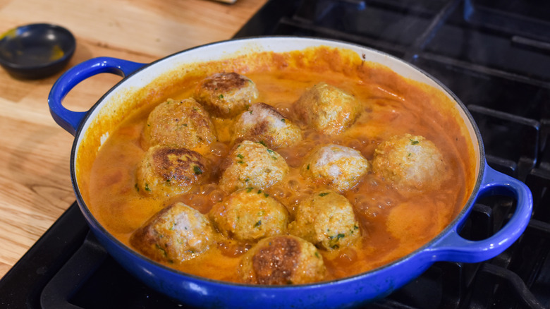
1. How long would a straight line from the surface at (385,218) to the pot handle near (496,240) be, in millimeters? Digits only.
111
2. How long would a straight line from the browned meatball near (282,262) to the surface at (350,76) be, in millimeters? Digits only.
292
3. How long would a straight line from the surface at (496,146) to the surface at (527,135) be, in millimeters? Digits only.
71
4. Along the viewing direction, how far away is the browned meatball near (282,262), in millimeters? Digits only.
544
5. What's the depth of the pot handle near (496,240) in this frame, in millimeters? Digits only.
528
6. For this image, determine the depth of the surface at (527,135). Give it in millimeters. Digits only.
714
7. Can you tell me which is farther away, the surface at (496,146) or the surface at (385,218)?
surface at (496,146)
